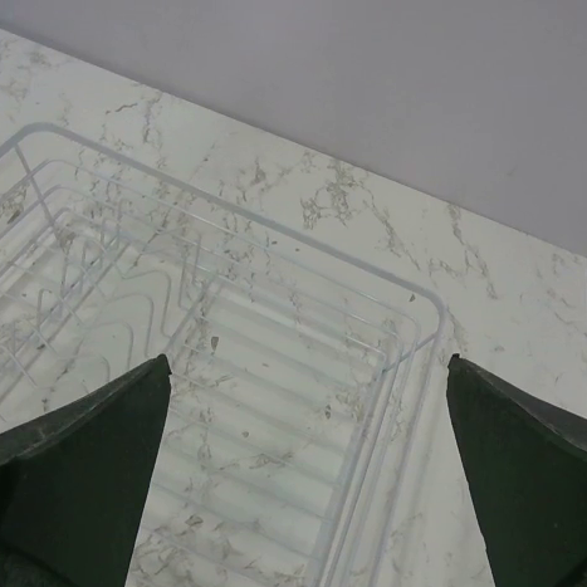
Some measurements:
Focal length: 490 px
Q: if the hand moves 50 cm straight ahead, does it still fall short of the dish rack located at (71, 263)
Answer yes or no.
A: No.
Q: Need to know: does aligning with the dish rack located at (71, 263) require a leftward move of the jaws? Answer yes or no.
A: Yes.
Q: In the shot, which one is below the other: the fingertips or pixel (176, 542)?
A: Pixel (176, 542).
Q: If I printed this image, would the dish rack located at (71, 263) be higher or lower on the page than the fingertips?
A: Higher.
